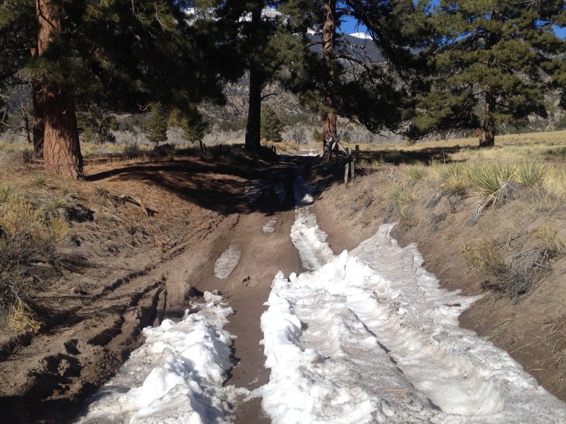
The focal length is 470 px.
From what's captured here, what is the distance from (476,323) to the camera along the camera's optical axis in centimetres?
512

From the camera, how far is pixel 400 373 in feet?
14.8

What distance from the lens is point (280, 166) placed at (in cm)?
2332

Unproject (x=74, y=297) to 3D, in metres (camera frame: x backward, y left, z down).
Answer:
(-6.61, 2.94, 1.21)

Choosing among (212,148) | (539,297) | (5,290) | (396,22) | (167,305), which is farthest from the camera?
(212,148)

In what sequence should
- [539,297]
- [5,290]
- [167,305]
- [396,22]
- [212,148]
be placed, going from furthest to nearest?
[212,148] > [396,22] > [167,305] > [5,290] > [539,297]

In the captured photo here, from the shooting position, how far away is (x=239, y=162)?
21207 millimetres

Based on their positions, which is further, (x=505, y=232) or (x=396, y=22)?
(x=396, y=22)

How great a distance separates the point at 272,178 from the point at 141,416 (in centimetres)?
1507

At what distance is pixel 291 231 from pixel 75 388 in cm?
736

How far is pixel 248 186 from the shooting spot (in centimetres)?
1698

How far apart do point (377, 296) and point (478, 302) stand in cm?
141

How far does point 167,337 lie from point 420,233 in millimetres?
4675

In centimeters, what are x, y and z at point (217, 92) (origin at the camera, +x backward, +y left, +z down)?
(-1443, 202, -369)

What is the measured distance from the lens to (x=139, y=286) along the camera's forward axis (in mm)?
7685

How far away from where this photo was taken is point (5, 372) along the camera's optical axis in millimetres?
4619

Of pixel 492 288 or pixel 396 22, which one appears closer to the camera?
pixel 492 288

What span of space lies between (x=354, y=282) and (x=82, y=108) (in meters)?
10.7

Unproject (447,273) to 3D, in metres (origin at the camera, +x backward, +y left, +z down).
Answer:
(-6.58, -2.27, 0.85)

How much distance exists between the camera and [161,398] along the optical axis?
4.20 m

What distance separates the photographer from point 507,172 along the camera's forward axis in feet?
26.2

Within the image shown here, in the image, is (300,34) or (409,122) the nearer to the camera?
(300,34)

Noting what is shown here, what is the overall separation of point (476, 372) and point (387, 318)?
167 cm
